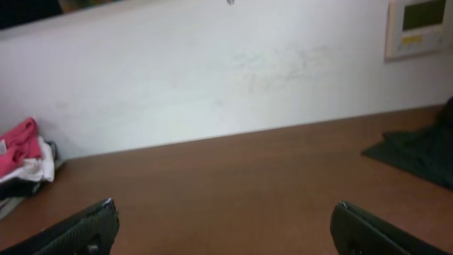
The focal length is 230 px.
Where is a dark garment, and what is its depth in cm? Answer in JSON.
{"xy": [18, 188], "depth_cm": 53.6}
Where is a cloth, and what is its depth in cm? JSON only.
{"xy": [19, 138], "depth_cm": 59.7}
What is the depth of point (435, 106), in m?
0.569
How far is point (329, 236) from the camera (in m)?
0.303
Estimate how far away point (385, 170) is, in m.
0.396
